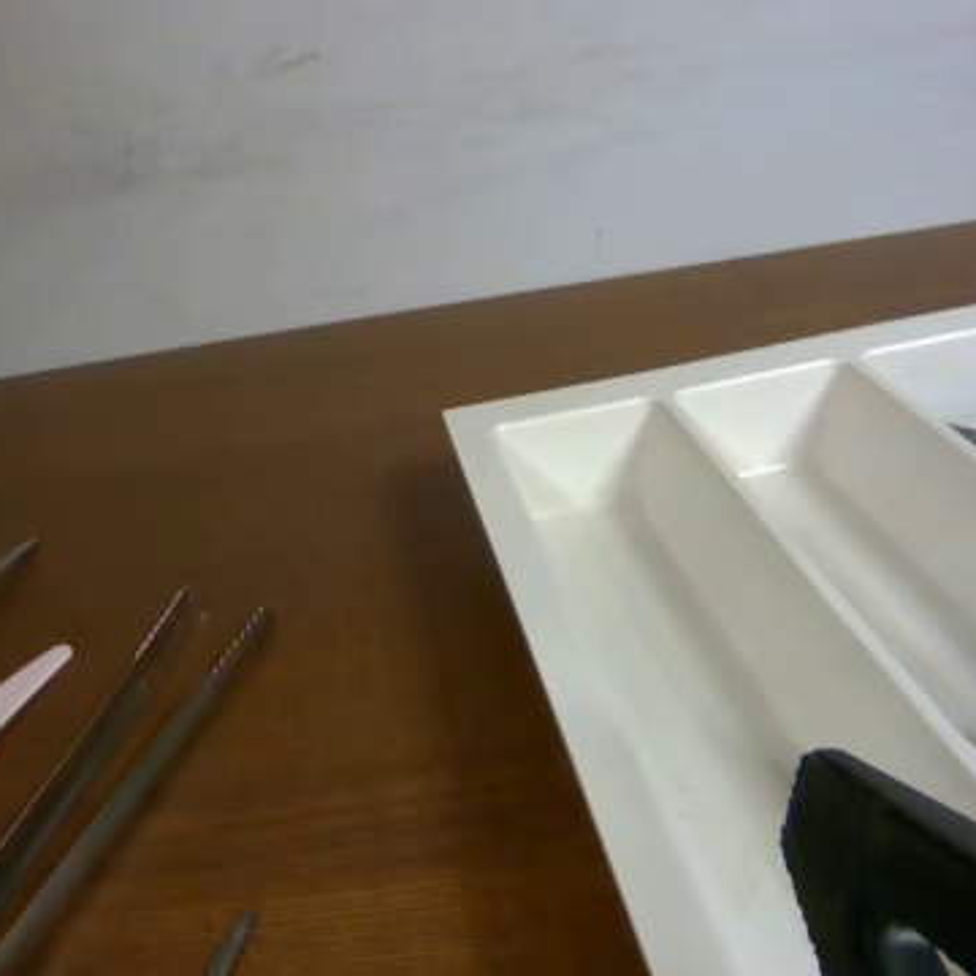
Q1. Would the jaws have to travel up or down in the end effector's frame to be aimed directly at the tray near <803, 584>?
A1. Down.

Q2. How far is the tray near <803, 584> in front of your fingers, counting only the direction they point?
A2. 171 mm.

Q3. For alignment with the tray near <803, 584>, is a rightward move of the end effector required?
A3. Yes.

